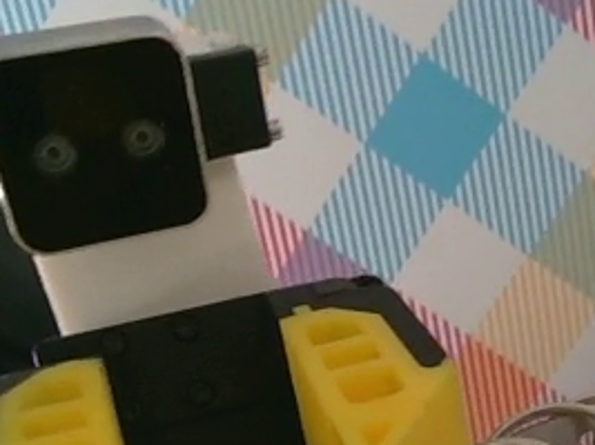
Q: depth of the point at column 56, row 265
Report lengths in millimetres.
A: 199 mm
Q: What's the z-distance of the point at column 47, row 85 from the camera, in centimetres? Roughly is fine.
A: 18 cm
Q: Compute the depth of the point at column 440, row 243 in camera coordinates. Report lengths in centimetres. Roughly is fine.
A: 76 cm
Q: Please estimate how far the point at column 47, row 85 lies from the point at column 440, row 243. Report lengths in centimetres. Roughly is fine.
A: 61 cm
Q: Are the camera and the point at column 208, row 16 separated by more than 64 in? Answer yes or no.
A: no
